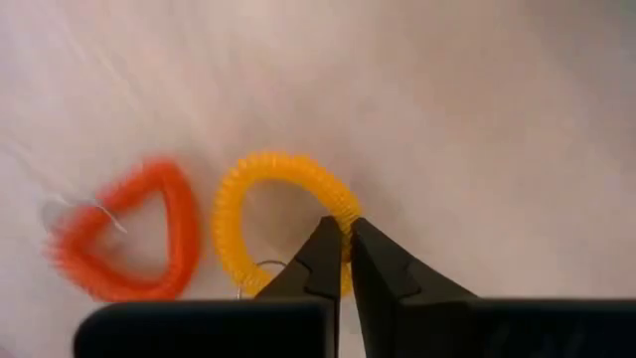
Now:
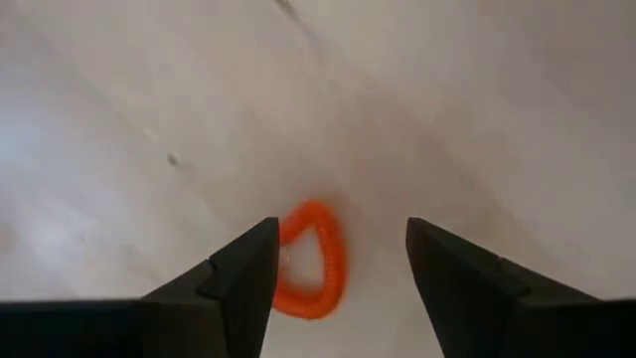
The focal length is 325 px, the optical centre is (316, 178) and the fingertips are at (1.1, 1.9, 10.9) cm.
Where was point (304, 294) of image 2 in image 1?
[136, 277]
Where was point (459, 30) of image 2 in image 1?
out of view
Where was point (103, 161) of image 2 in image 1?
out of view
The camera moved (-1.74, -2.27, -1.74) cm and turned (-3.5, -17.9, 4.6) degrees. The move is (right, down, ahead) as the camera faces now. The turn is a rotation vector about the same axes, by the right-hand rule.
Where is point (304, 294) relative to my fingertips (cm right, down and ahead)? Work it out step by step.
In image 1: (136, 277)
Lens distortion: small
Without the rotation = (136, 277) rotated by (3.5, 17.9, -4.6) degrees = (260, 255)
Disparity in x = 260 - 304 = -44 px
Pixels from centre = 260 - 316 = -56 px
Depth = (focal length * move right - pixels from centre * move ahead) / disparity = (325 * (-1.74) - (-56) * (-1.74)) / (-44) = (-565.5 - 97.44) / (-44) = -662.94 / (-44) = 15.1 cm
Right of the camera = (x - centre x) * depth / focal length = (304 - 316) * 15.1 / 325 = -0.6 cm
Down from the camera = (y - centre y) * depth / focal length = (294 - 178) * 15.1 / 325 = 5.4 cm
Offset = (right, down, depth) - fingertips = (-0.6, 5.4, 15.1) - (1.1, 1.9, 10.9) = (-1.7, 3.5, 4.2) cm
Between the fingers? no
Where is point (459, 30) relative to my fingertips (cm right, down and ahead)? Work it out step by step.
In image 1: out of view, so can't triangulate
Estimated depth ≈ 12.9 cm
Right of the camera ≈ 5.8 cm
Down from the camera ≈ -6.0 cm
Offset = (right, down, depth) - fingertips = (5.8, -6.0, 12.9) - (1.1, 1.9, 10.9) = (4.7, -7.9, 2.0) cm
Between the fingers? no
